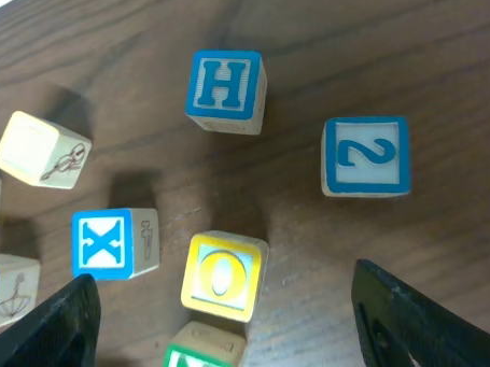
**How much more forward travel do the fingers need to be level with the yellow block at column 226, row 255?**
45 millimeters along the approach axis.

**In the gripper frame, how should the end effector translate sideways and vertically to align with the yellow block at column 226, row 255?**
Shift 5 millimeters to the right and 20 millimeters down.

